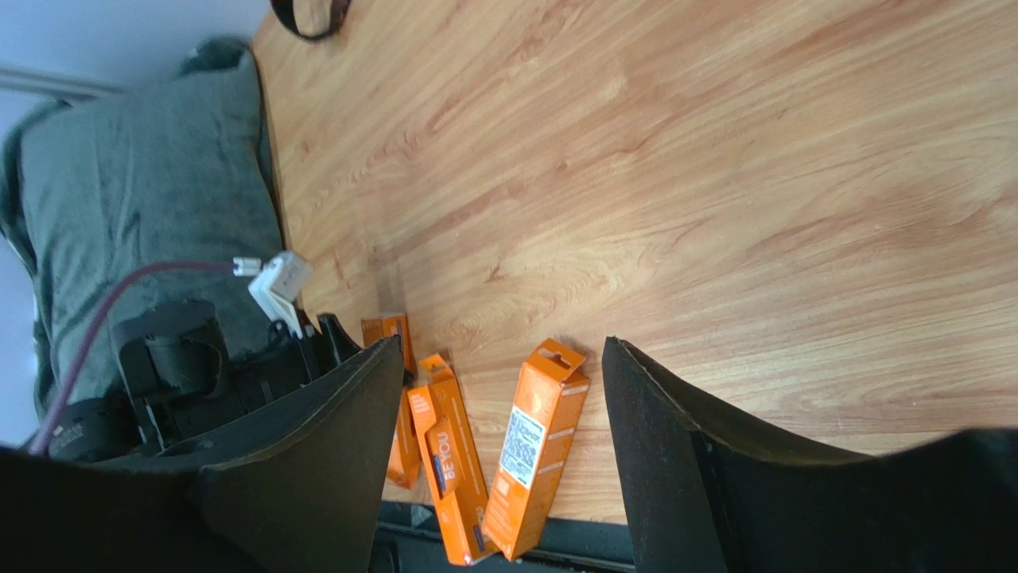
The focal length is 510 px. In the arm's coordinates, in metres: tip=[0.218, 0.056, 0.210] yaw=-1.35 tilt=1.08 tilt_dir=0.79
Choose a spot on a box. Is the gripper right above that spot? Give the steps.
Box: pixel (553, 387)
Going straight down, the gripper lands at: (752, 302)
Gap right in the picture: about -0.122 m
Gap up in the picture: about -0.064 m
Picture right, in the arm's axes = (cos(yaw), sin(yaw)) = (cos(-1.35), sin(-1.35)) = (0.219, -0.976)
Picture up, in the arm's axes = (-sin(yaw), cos(yaw)) = (0.976, 0.219)
Move = gap right * picture right + gap up * picture up = -0.122 * (0.219, -0.976) + (-0.064) * (0.976, 0.219) = (-0.089, 0.105) m
Target = tip + move = (0.218, 0.056) + (-0.089, 0.105) = (0.129, 0.161) m
Length of the move = sqrt((-0.089)^2 + 0.105^2) = 0.138 m
Lined up (within 0.02 m)? 0.138 >= 0.02, so no
